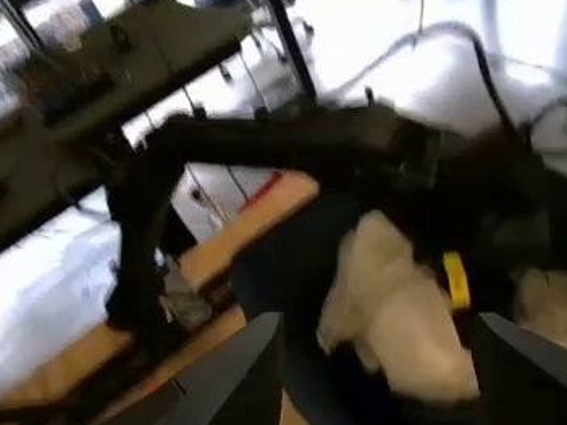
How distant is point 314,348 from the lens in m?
0.574

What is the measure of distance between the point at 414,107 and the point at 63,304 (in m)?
1.846

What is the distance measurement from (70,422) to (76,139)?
52.3cm

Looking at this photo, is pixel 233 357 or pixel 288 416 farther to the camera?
pixel 288 416

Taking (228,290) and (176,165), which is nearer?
(176,165)

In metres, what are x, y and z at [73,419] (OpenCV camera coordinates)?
(-0.315, 0.312, 0.799)

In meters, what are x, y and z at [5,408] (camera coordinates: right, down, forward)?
(-0.383, 0.271, 0.742)

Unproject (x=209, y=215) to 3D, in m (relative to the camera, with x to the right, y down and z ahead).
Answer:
(-0.330, 0.018, 2.429)

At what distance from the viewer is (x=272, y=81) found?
3058 millimetres

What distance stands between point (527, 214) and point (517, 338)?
334 mm

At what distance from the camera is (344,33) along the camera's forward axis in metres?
3.259

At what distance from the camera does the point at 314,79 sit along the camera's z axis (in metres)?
2.985

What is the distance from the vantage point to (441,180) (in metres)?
0.399

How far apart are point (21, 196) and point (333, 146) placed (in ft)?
2.863

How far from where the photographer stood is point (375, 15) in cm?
329.5

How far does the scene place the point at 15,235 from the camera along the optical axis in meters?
1.032

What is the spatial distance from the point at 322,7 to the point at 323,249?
340.6cm

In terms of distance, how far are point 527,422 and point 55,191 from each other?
3.566 ft

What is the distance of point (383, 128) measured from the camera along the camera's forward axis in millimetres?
409

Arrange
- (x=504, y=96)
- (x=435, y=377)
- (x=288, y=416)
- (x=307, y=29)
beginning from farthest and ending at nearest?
(x=307, y=29) → (x=504, y=96) → (x=288, y=416) → (x=435, y=377)

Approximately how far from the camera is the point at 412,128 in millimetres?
422

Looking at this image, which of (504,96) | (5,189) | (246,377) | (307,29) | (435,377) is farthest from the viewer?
(307,29)

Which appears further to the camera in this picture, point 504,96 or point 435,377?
point 504,96
